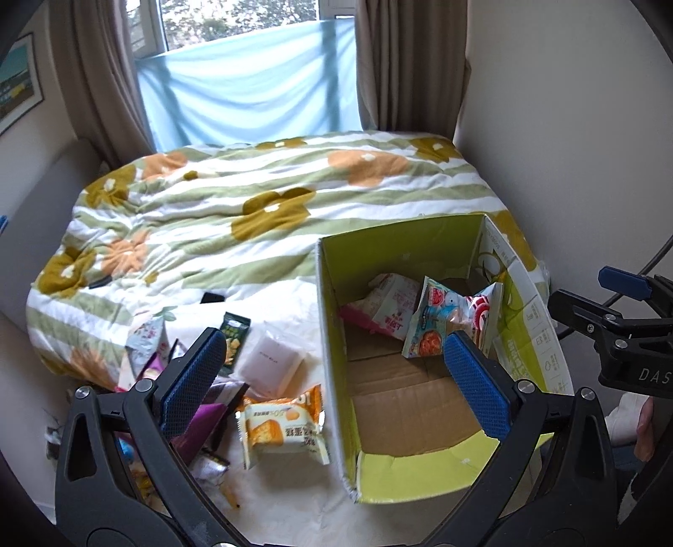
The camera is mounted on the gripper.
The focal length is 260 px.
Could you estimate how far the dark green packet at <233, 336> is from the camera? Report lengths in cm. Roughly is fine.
I'd estimate 36 cm.

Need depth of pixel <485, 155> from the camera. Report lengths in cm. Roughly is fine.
96 cm.

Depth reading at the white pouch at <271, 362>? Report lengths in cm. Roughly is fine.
It's 31 cm away.

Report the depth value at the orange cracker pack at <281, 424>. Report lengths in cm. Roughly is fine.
Roughly 24 cm from the viewpoint.

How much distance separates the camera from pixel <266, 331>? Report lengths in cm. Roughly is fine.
35 cm, roughly.

